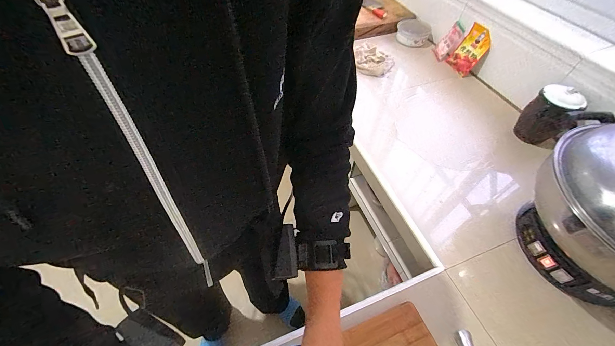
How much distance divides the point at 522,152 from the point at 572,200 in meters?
0.449

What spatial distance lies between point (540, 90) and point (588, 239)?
438 millimetres

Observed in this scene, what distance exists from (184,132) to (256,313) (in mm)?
1044

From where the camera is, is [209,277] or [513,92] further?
[513,92]

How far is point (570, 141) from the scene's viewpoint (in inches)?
21.12

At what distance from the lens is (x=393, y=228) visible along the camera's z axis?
39.95 inches

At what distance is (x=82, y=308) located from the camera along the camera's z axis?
29.9cm

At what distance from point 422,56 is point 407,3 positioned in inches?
9.75

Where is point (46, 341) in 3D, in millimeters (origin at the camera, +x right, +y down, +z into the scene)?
(-272, 176, 275)

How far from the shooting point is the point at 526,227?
1.931ft

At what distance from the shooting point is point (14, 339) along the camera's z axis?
0.261m

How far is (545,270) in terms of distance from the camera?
0.566m

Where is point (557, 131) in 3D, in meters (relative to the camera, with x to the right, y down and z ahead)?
(0.628, -0.105, 0.663)

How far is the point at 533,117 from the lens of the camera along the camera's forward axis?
0.738 m

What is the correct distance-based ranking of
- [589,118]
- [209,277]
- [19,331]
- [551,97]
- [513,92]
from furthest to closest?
[513,92] → [551,97] → [589,118] → [209,277] → [19,331]

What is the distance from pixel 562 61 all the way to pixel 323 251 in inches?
28.86

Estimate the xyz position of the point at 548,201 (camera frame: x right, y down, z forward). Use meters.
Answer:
(0.454, 0.053, 0.496)

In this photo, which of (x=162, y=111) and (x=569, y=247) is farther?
(x=569, y=247)

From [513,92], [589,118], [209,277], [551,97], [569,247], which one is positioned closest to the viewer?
[209,277]

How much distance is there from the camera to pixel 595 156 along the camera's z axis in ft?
1.506

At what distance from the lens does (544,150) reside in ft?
2.414

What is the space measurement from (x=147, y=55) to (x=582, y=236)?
0.704 meters

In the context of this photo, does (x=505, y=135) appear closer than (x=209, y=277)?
No
